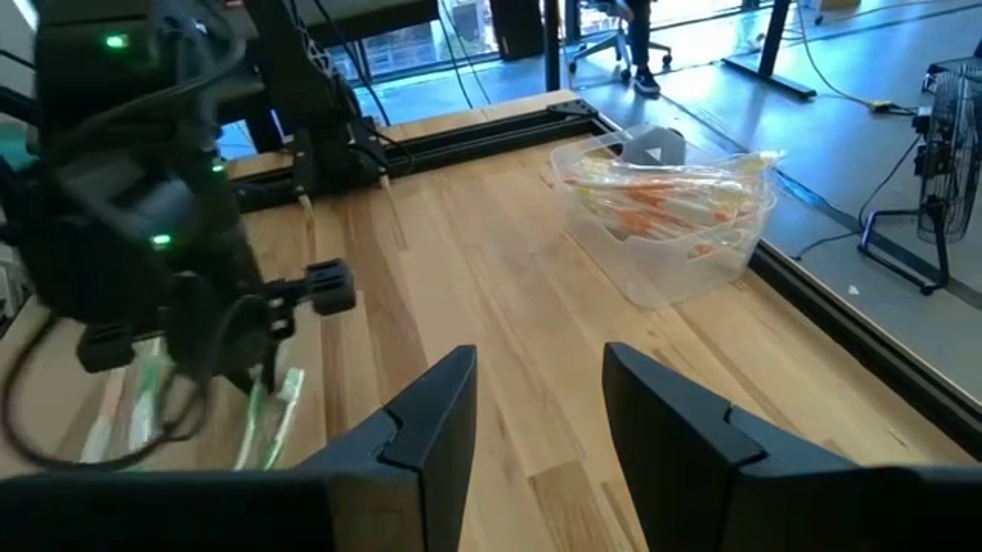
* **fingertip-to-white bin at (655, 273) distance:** 0.33 m
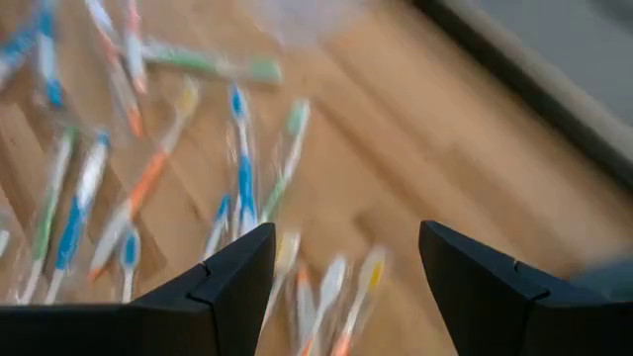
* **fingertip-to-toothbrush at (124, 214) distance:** 0.24 m
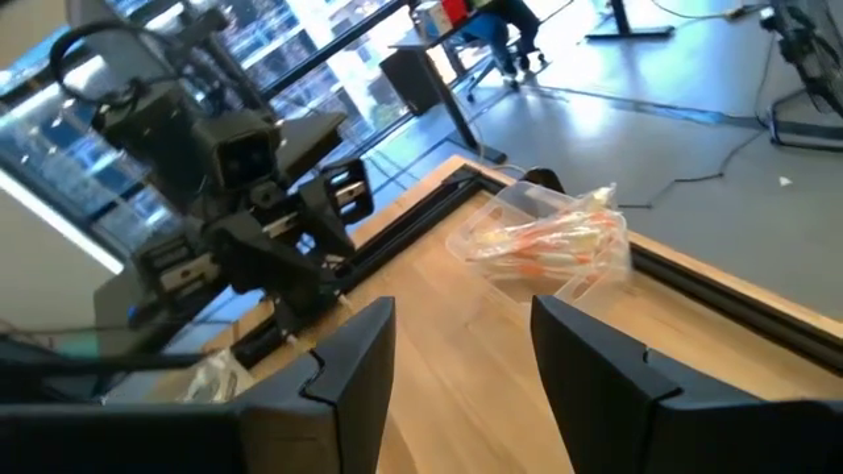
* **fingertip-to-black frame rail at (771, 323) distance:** 0.37 m
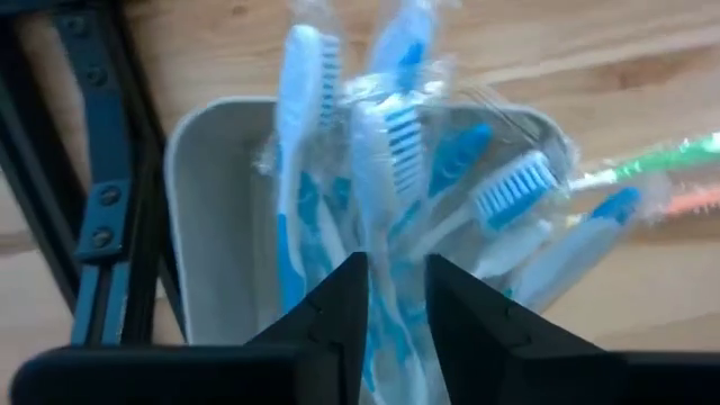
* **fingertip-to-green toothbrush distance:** 0.22 m
